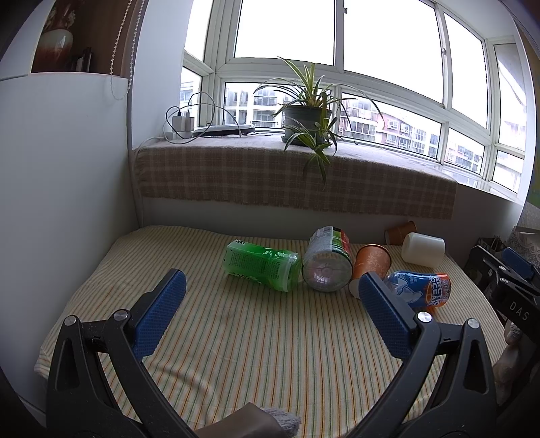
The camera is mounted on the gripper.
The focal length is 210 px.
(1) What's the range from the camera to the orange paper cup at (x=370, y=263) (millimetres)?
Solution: Roughly 305 millimetres from the viewpoint.
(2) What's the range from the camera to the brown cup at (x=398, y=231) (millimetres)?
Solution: Roughly 474 millimetres from the viewpoint.
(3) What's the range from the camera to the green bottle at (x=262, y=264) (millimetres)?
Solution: Roughly 305 millimetres from the viewpoint.
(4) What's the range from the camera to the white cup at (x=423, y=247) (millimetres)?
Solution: Roughly 362 millimetres from the viewpoint.
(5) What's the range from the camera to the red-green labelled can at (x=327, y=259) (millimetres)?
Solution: Roughly 297 millimetres from the viewpoint.
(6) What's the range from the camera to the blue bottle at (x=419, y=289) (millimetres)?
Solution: Roughly 248 millimetres from the viewpoint.
